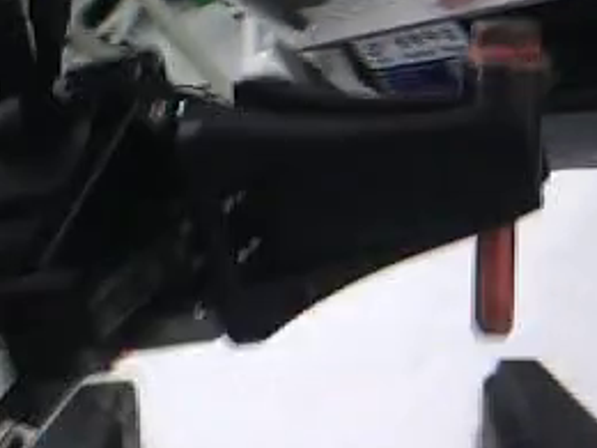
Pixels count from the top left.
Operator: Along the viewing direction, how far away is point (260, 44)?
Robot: 163.0 cm
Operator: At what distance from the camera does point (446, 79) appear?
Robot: 82.9 cm
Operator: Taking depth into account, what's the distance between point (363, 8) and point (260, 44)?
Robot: 74.7 cm
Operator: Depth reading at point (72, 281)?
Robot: 25.7 cm
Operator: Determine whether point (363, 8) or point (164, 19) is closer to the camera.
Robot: point (363, 8)
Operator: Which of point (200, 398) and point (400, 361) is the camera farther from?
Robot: point (200, 398)
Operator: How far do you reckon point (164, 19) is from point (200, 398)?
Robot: 197.7 cm
